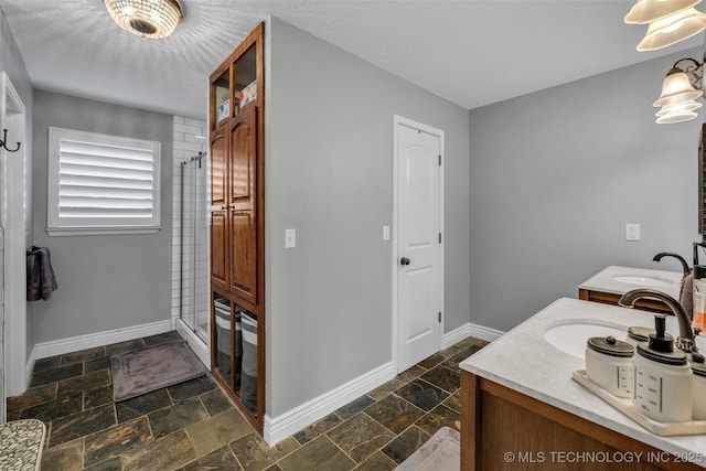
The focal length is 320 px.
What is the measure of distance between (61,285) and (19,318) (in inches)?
27.7

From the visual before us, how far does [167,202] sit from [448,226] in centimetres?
304

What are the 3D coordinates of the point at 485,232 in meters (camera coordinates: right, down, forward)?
(1.39, -0.03, 3.34)

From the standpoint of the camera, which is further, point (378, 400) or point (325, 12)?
point (378, 400)

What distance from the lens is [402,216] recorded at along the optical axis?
2691mm

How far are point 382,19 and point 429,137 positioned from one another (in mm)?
1259

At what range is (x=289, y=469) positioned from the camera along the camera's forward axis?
65.7 inches

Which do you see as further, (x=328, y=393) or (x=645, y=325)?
(x=328, y=393)

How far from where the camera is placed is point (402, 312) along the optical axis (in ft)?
8.88

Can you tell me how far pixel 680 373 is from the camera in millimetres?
641

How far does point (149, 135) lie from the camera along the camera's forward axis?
11.2ft

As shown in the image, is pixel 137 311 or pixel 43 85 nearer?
pixel 43 85

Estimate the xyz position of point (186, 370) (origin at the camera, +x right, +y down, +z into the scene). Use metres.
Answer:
(-1.41, 1.14, 2.71)

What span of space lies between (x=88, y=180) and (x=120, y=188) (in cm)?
26

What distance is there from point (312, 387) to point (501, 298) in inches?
84.0

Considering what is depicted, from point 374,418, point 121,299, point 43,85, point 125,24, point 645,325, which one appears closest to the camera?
point 645,325

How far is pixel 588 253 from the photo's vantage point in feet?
8.78

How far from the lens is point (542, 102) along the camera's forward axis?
290cm

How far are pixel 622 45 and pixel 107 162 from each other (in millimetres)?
4409

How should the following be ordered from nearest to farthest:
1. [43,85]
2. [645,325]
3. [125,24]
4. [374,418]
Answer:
1. [645,325]
2. [125,24]
3. [374,418]
4. [43,85]

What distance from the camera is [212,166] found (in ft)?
8.38

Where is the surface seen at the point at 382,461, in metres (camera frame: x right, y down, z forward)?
(0.16, 1.22, 1.73)

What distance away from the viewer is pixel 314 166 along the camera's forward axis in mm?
2045
